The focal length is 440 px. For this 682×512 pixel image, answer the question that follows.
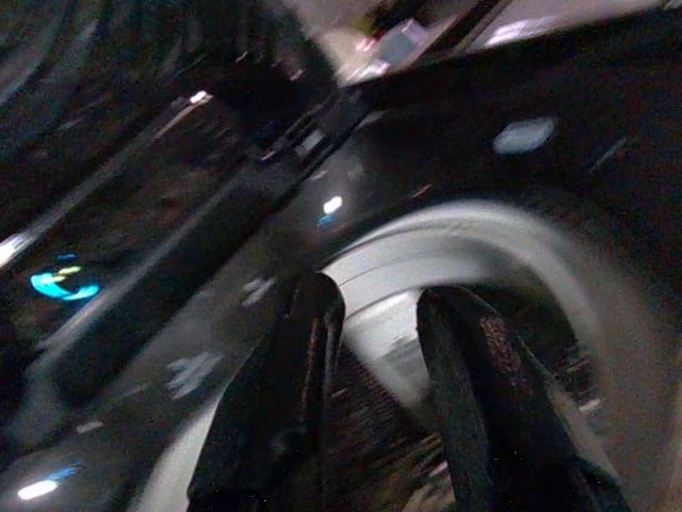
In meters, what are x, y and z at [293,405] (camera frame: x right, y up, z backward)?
(-0.008, -0.022, -0.064)

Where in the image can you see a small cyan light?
(50, 287)

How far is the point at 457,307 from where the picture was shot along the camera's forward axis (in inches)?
3.37

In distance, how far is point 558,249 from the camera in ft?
1.146

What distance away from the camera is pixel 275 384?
0.068 m

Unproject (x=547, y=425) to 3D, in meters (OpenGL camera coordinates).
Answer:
(0.029, -0.024, -0.061)

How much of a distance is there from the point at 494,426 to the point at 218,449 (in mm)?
40

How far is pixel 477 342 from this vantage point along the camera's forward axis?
75 mm

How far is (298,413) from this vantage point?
0.208 feet

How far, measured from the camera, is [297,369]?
6.9cm

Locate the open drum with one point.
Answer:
(480, 245)

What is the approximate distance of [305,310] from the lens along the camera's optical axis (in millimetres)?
84

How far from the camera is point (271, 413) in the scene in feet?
0.210

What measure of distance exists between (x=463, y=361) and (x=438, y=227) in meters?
0.392
